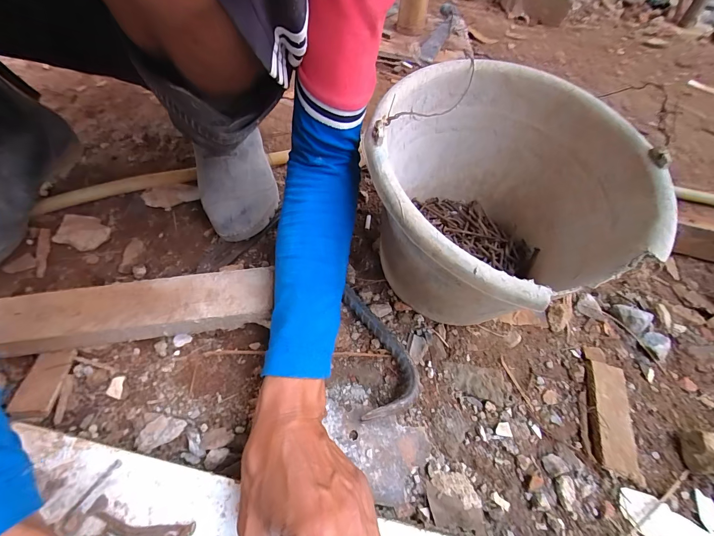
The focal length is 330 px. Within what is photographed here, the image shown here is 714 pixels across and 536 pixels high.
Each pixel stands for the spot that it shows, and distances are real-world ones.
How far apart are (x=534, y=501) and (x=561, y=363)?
6.36 inches

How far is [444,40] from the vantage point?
34.36 inches

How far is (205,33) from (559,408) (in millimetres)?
465

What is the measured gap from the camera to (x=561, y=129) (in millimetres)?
374

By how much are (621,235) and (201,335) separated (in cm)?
44.0

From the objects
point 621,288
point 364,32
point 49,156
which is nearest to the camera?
point 364,32

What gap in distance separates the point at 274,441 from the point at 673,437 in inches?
17.12

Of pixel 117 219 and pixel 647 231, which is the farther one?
pixel 117 219

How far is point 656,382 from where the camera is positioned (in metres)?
0.400

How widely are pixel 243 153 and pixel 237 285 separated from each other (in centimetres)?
20.6

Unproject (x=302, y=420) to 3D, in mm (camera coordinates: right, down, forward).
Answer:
(-41, 114, 245)

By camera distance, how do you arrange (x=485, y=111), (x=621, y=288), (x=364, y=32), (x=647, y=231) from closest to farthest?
(x=364, y=32), (x=647, y=231), (x=485, y=111), (x=621, y=288)

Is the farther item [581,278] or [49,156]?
[49,156]

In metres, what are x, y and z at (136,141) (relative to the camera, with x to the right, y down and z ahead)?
(-0.374, -0.214, 0.556)

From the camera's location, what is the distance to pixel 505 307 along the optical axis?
0.293 metres

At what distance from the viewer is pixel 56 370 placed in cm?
33.5

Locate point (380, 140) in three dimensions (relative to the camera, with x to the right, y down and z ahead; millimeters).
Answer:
(19, -104, 268)

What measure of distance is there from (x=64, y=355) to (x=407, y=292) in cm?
37.2

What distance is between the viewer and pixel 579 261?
0.343 m

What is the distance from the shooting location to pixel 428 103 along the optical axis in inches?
14.22

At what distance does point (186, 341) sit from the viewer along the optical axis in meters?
0.366

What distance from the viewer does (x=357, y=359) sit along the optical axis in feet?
1.218

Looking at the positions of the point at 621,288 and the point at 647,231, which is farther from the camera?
the point at 621,288
